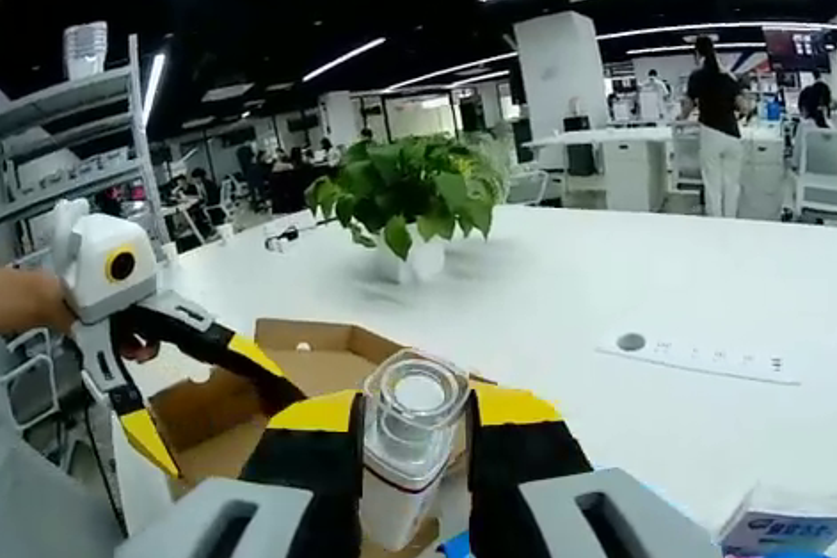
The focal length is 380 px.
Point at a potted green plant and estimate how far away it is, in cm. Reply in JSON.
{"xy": [402, 196], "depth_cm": 66.1}
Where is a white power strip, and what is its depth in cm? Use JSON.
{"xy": [628, 347], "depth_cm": 40.7}
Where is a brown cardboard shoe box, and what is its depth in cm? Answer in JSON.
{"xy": [208, 420], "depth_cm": 35.8}
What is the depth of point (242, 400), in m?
0.394
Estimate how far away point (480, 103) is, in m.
5.623
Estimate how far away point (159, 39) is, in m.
3.003
